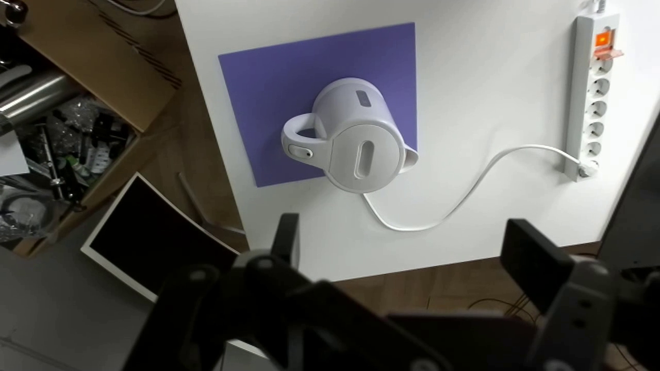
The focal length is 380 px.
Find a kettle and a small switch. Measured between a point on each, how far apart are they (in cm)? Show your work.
Kettle: pixel (358, 150), depth ≈ 52.8 cm
Small switch: pixel (301, 152), depth ≈ 53.5 cm
Offset in the image plane ≈ 8.0 cm
Depth offset = 53.5 − 52.8 = 0.7 cm
Distance = √(offset in the image plane² + depth offset²) = √(8.0² + 0.7²) = 8.0 cm
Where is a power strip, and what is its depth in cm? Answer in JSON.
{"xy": [596, 53], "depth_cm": 64.1}
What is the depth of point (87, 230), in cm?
125.3
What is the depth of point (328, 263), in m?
0.886
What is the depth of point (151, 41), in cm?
125.4
